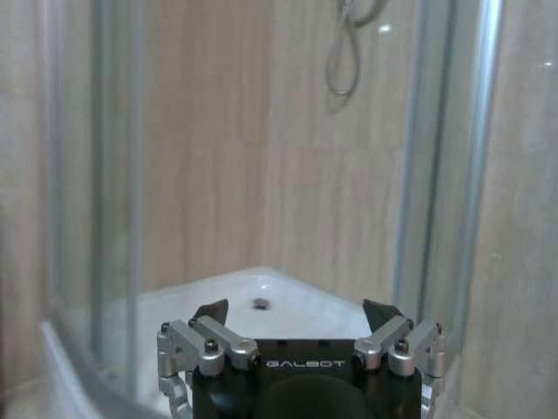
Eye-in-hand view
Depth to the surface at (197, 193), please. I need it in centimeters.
112.6 cm
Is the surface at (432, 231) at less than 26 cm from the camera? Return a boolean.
False
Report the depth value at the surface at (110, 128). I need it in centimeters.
53.5 cm
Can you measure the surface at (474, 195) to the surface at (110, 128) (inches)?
37.5 in
